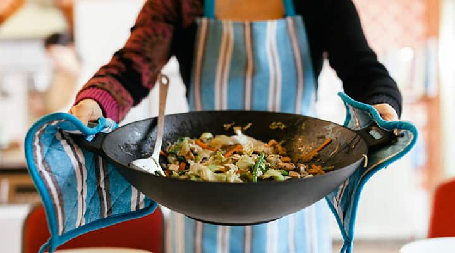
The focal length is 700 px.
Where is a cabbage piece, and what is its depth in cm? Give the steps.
Pixel: (206, 173)
Edge pixels: (189, 166), (225, 180)
Size in pixels = sqrt((225 - 189)^2 + (180 - 166)^2) = 39 px
Real size ≈ 5.2 cm
Depth = focal length * real size / size in pixels = 700 * 5.2 / 39 = 93.3 cm
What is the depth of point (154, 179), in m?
0.855
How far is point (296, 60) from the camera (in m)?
1.420
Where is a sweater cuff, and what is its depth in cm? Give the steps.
Pixel: (101, 100)
Edge pixels: (81, 90), (118, 112)
Size in pixels = sqrt((118 - 81)^2 + (112 - 90)^2) = 43 px
Real size ≈ 7.0 cm
Depth = focal length * real size / size in pixels = 700 * 7.0 / 43 = 114.0 cm
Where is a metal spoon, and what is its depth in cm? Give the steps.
Pixel: (154, 158)
Edge pixels: (149, 172), (165, 76)
Size in pixels = sqrt((165 - 149)^2 + (172 - 76)^2) = 97 px
Real size ≈ 14.5 cm
Depth = focal length * real size / size in pixels = 700 * 14.5 / 97 = 104.6 cm
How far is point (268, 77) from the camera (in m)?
1.413
